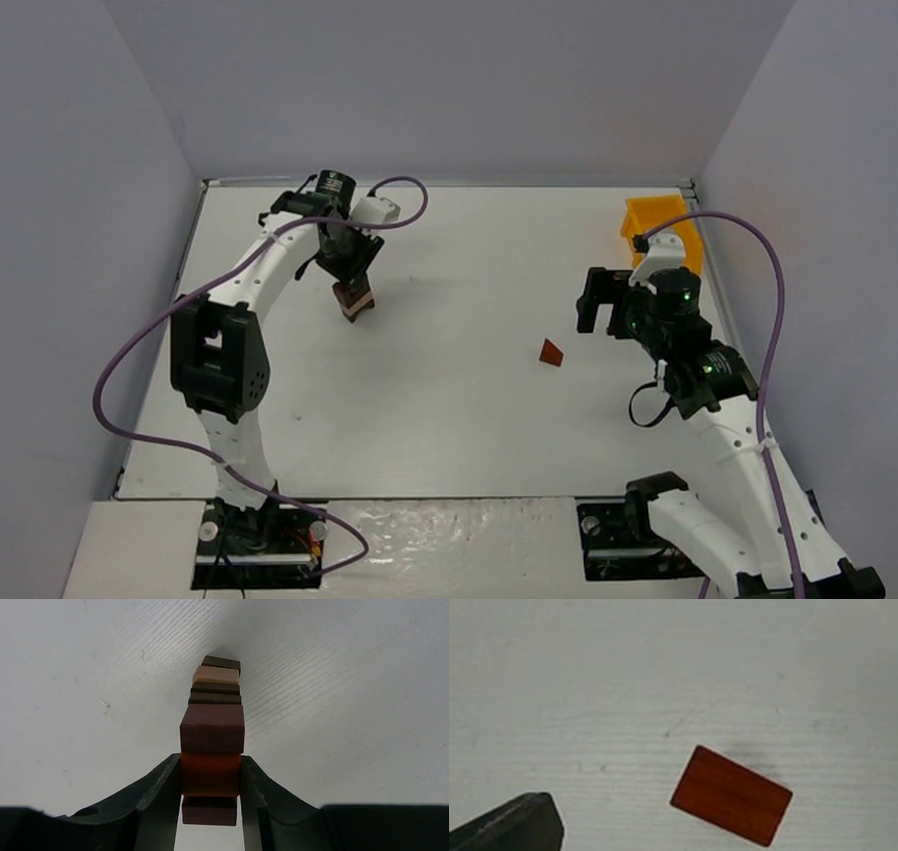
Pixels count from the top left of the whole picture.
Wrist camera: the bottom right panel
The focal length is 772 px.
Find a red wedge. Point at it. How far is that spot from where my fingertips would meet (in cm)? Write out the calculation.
Where the fingertips would meet: at (782, 811), depth ≈ 14.9 cm
Red wedge: at (733, 797), depth ≈ 34.9 cm
Forward = object depth - fingertip depth = 34.9 - 14.9 = 20.0 cm
Right of the fingertips ≈ -2.2 cm
Down from the fingertips ≈ 2.2 cm
Straight-line distance = √(forward² + right² + down²) = √(20.0² + (-2.2)² + 2.2²) = 20.2 cm
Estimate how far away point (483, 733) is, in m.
0.39
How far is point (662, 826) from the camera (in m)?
0.37
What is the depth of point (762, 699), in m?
0.38
